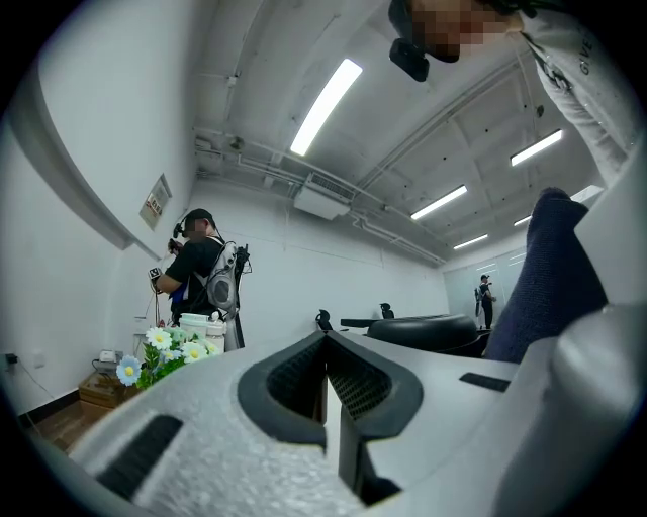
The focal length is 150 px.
Question: What's the z-distance of the point at <236, 221> from the camera (feet)? Roughly is fine.
Answer: 8

Question: What's the z-distance of the point at <215, 191> from the camera (feet)? Roughly is fine.
Answer: 7

Question: What's the z-distance of the point at <266, 272> from the camera (feet)? Roughly is fine.
Answer: 8

Question: What's the z-distance of the point at <263, 209> from the camera (feet)? Roughly is fine.
Answer: 9

Question: What's the z-distance of the point at <421, 169> from the camera (feet)? Roughly is fine.
Answer: 8

Question: What's the z-distance of the point at <427, 232> from the camera (feet)? Roughly is fine.
Answer: 14

